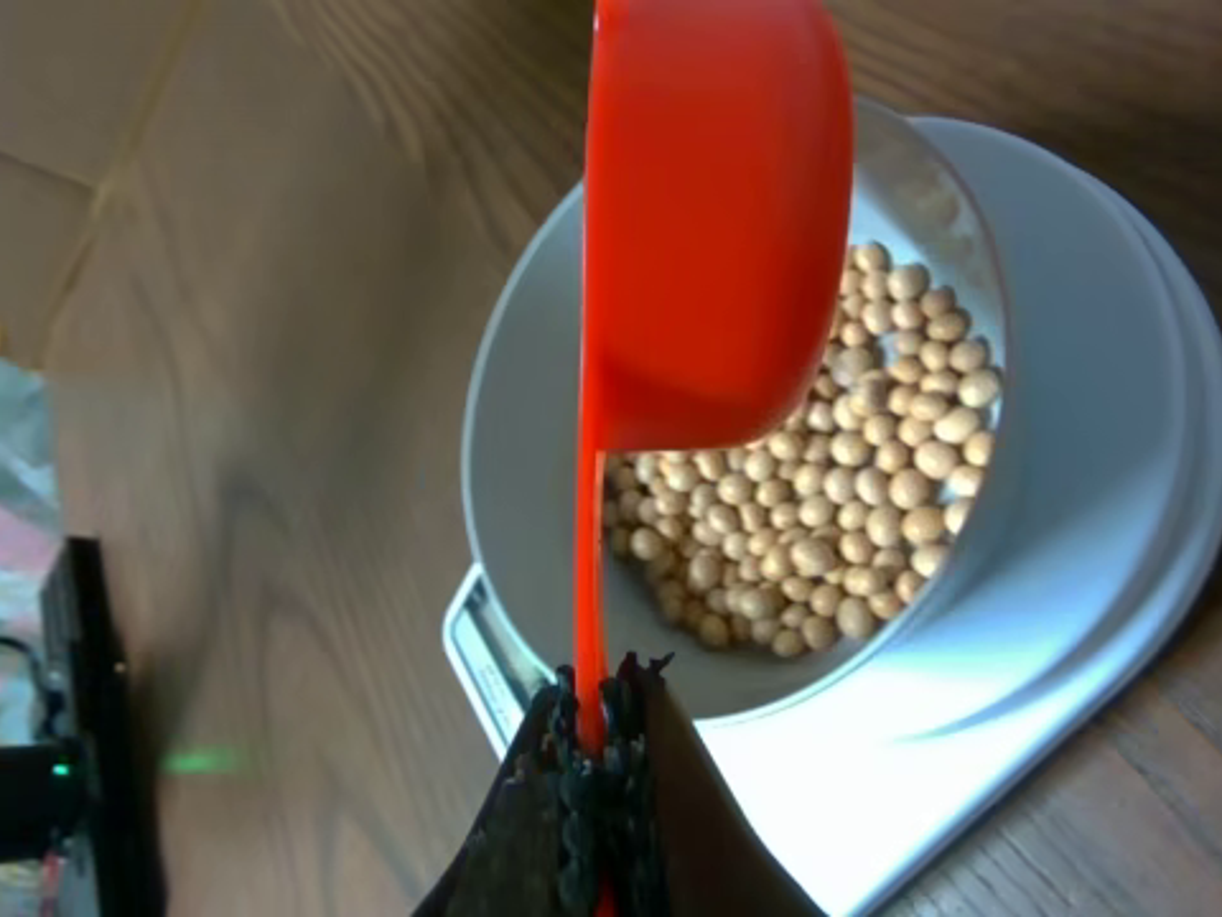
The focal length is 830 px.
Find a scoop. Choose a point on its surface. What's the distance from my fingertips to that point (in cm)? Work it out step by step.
Where the fingertips would meet: at (578, 757), depth ≈ 9.5 cm
Scoop: at (721, 115), depth ≈ 8.8 cm
Ahead = object depth - fingertip depth = 8.8 - 9.5 = -0.7 cm
Right of the fingertips ≈ 1.5 cm
Down from the fingertips ≈ -7.1 cm
Straight-line distance = √(ahead² + right² + down²) = √((-0.7)² + 1.5² + (-7.1)²) = 7.3 cm
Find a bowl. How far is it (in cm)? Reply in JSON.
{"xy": [912, 212], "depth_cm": 16.4}
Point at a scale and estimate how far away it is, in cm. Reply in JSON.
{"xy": [963, 701], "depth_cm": 15.7}
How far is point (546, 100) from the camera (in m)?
0.35
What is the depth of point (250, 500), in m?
0.46
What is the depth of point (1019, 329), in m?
0.16
